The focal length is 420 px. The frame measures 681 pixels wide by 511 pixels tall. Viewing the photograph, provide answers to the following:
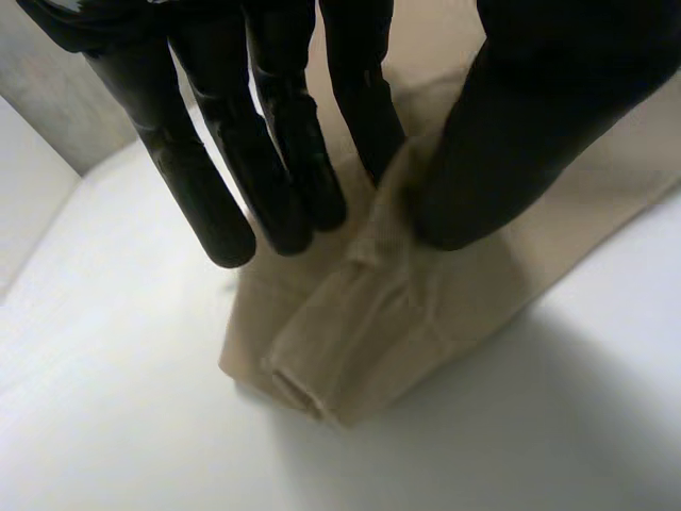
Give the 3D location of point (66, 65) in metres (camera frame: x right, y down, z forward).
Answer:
(-0.406, -0.286, 0.610)

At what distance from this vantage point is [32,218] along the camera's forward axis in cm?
51.6

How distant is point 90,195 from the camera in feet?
1.831

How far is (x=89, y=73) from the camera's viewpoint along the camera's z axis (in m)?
0.625

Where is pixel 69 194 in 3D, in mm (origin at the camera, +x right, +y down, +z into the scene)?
(-403, -96, 614)

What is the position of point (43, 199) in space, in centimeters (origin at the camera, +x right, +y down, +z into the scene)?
(-39.9, -8.0, 55.4)

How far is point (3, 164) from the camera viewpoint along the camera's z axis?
1.730 ft

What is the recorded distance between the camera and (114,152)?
0.681m

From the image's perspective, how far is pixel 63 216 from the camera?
53.8 centimetres

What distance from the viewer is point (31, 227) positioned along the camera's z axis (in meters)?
0.505

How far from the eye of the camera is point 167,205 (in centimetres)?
40.2

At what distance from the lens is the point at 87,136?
2.183ft

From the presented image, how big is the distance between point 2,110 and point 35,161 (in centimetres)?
8.5
